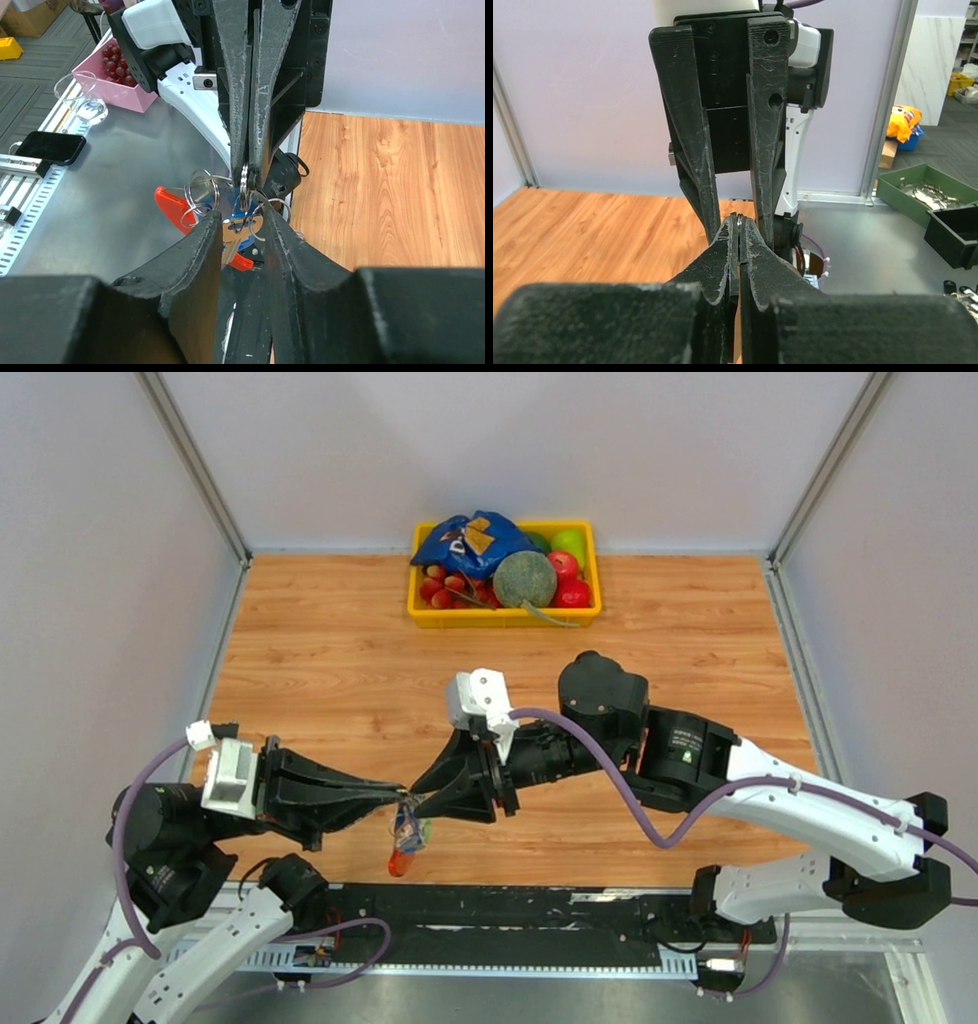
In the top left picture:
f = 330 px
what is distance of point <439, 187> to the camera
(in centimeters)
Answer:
~58.3 centimeters
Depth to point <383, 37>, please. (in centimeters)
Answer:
~59.5 centimeters
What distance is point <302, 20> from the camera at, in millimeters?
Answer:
~159 millimeters
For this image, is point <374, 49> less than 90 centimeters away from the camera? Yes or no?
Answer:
yes
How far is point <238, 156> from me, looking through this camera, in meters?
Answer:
~0.130 meters
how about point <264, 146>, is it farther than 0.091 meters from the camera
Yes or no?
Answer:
yes
